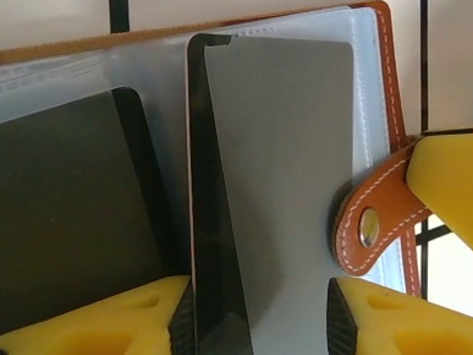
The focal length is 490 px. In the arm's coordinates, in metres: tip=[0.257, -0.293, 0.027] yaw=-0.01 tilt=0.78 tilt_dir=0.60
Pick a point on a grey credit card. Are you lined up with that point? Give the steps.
Grey credit card: pixel (278, 157)
Going straight down, the gripper lands at: (239, 286)
Gap right in the picture ≈ 0.012 m
Gap up in the picture ≈ 0.026 m
Picture right, in the arm's axes = (cos(yaw), sin(yaw)) = (cos(-0.01), sin(-0.01)) = (1.000, -0.010)
Picture up, in the arm's axes = (-sin(yaw), cos(yaw)) = (0.010, 1.000)
Move = gap right × picture right + gap up × picture up = 0.012 × (1.000, -0.010) + 0.026 × (0.010, 1.000) = (0.012, 0.026) m
Target = tip + move = (0.257, -0.293) + (0.012, 0.026) = (0.269, -0.267) m
Length of the move = √(0.012² + 0.026²) = 0.029 m
Lined up (within 0.02 m)? 0.029 ≥ 0.02, so no
